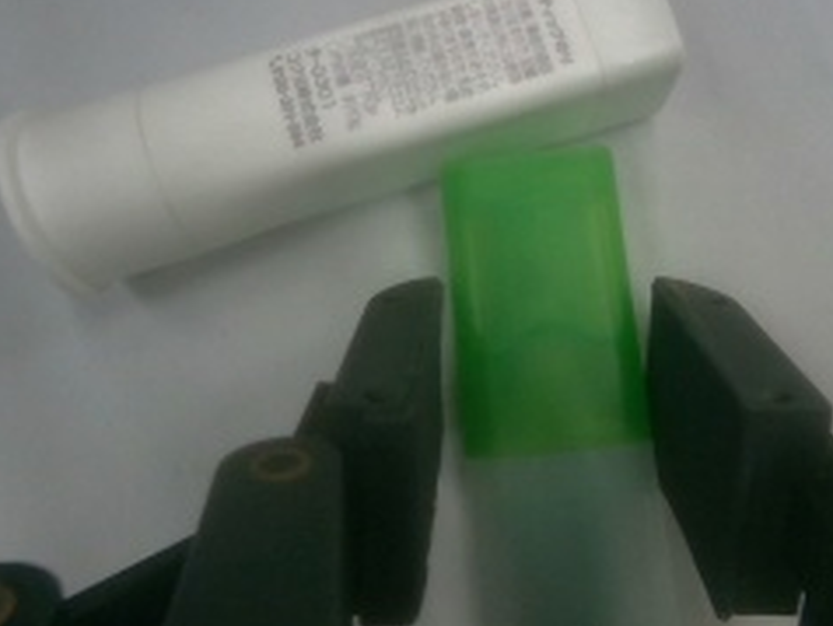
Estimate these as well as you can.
the green cap span across: 2.2 centimeters
the white tube located at (152, 173) real-world length: 8.8 centimeters
object width the white tube located at (152, 173): 2.1 centimeters
approx. length of the green cap: 3.8 centimeters
est. distance the green highlighter located at (554, 417) to the white tube located at (152, 173): 5.9 centimeters
